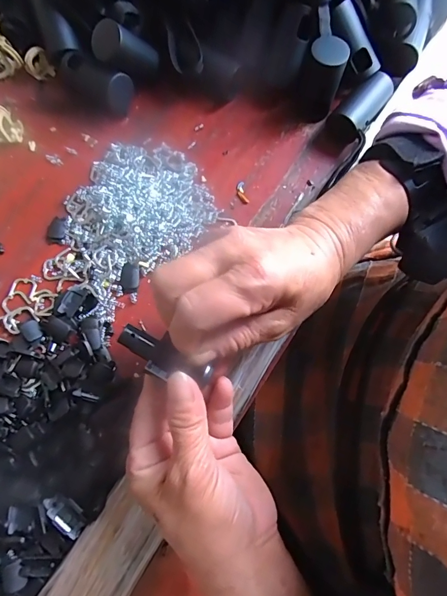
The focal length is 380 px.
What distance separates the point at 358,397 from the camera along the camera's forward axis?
0.269 meters

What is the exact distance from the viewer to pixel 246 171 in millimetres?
339

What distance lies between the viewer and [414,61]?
1.109 ft

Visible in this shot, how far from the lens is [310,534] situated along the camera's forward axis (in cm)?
28.0

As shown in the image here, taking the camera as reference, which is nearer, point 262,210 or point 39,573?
point 39,573

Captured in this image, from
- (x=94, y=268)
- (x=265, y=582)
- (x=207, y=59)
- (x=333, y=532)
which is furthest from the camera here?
(x=207, y=59)

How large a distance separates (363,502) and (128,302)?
21.5 cm

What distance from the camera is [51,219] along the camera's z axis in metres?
0.320

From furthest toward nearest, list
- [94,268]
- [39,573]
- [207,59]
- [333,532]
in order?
1. [207,59]
2. [94,268]
3. [333,532]
4. [39,573]

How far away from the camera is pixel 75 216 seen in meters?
0.319

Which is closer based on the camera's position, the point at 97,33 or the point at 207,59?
the point at 97,33

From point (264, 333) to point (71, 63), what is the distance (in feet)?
0.978

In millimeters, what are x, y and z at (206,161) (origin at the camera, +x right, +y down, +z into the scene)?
(-15, -121, 340)

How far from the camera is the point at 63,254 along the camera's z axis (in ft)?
1.015

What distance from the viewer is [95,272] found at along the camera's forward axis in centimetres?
30.1

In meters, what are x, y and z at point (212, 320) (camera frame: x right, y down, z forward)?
(-0.005, 0.010, 0.177)

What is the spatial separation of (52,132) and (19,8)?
109 mm

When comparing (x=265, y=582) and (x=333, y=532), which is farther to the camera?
(x=333, y=532)

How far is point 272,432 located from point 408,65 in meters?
0.345

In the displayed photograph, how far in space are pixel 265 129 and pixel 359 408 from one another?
25.2 centimetres

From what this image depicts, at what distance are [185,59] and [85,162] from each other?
0.130 meters

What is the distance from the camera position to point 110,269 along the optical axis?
302 millimetres

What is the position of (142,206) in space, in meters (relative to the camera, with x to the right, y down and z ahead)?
(-0.066, -0.075, 0.313)
